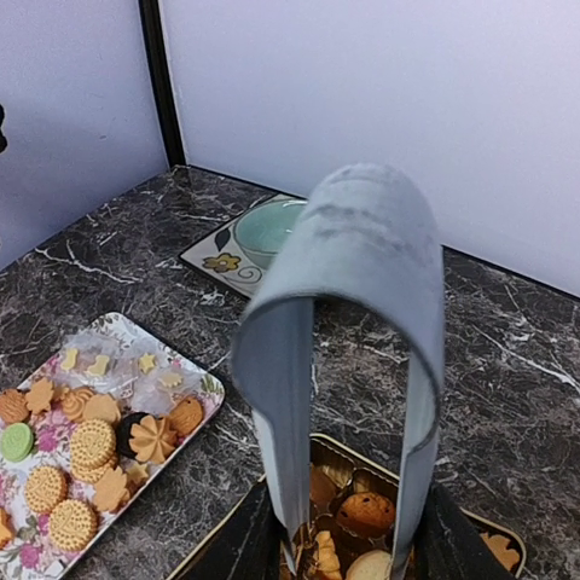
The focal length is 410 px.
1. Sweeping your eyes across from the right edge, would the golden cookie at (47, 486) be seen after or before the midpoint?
after
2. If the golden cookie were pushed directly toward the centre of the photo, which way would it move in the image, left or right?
right
